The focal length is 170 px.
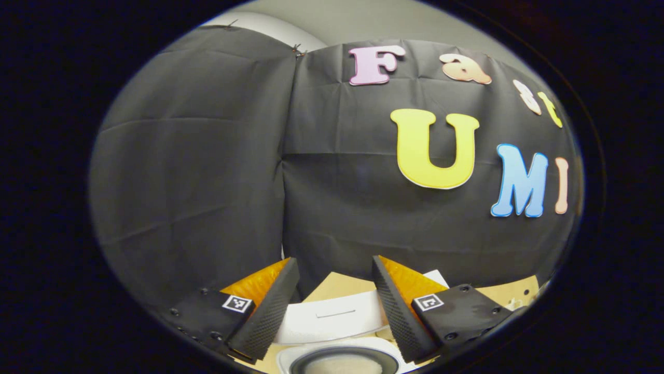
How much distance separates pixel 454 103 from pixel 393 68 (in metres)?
0.335

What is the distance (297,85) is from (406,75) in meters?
0.590

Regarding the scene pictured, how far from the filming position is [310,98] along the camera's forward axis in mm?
732

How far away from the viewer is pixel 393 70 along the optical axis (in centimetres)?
55.3

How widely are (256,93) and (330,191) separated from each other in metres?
0.632

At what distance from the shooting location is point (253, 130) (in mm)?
619

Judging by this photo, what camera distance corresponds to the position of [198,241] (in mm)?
448

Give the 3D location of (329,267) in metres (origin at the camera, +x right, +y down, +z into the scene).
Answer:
(-0.017, 0.455, 0.764)

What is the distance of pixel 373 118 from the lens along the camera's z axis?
62.2 centimetres

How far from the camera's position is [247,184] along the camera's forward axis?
2.070 ft

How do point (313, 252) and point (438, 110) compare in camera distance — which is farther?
point (313, 252)

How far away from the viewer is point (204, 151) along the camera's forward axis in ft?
1.487

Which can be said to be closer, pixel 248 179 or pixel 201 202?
pixel 201 202

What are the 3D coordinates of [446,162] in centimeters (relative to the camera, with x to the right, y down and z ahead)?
(43.8, -11.8, 52.2)

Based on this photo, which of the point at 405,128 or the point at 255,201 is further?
the point at 255,201

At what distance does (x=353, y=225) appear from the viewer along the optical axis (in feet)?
2.263

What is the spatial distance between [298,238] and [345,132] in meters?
0.638
